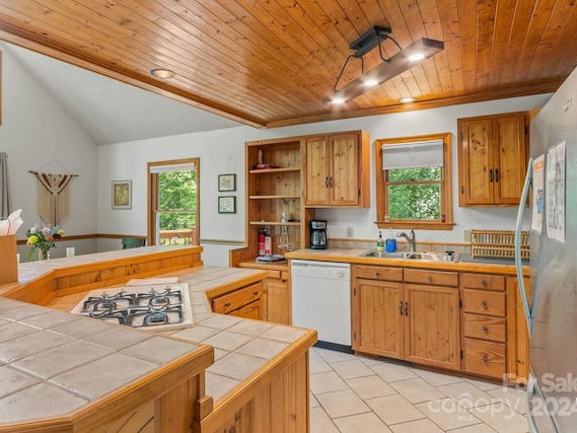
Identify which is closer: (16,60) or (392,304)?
(392,304)

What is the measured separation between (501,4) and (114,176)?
19.0 feet

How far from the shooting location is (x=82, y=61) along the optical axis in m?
2.48

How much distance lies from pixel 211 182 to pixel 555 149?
4.29 metres

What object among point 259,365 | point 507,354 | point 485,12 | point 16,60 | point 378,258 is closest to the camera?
point 259,365

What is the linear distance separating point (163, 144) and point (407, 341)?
439 cm

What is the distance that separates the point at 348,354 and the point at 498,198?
2025 mm

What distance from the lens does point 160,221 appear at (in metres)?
5.66

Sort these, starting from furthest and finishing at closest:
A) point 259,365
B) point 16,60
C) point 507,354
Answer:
point 16,60, point 507,354, point 259,365

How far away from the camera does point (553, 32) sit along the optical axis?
7.40 feet

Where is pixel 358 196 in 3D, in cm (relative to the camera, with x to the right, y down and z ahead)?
(74, -21, 371)

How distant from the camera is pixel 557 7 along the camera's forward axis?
197cm

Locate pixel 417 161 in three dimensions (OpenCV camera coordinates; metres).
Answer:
(1.35, -0.58, 3.71)

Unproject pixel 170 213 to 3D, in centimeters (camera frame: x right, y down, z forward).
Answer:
(-187, -5, 555)

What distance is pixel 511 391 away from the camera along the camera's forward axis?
2.73 m

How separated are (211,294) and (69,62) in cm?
197

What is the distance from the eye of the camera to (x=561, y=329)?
1.12 meters

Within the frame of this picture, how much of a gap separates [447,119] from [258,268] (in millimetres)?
2561

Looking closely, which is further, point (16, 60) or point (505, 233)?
point (16, 60)

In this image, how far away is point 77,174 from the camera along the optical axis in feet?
19.2

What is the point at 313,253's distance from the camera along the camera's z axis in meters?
3.68

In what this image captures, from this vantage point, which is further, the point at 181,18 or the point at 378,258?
the point at 378,258

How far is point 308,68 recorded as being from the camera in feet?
9.20
